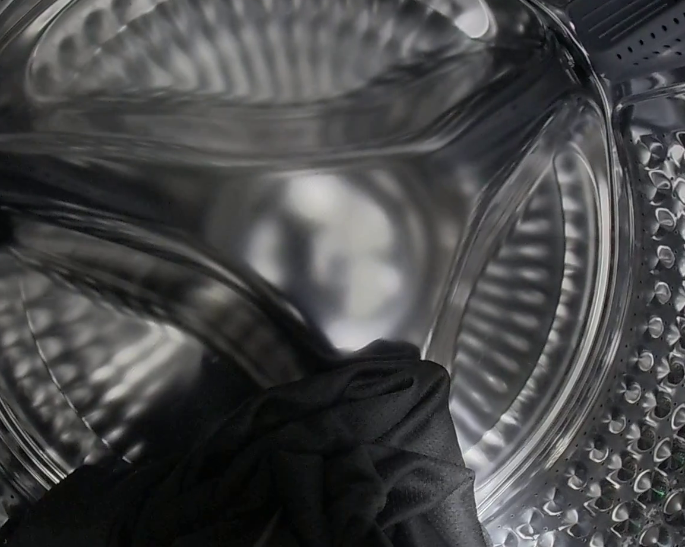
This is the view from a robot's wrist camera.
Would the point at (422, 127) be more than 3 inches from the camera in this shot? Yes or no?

Yes.

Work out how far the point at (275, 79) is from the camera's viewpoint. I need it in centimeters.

13.6 centimeters.

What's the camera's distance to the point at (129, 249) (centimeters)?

12.1 centimeters.

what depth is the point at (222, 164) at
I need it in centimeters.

12.7 centimeters.

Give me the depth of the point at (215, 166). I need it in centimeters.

12.7 centimeters.

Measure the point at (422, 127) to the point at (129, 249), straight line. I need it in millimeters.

147 millimeters.

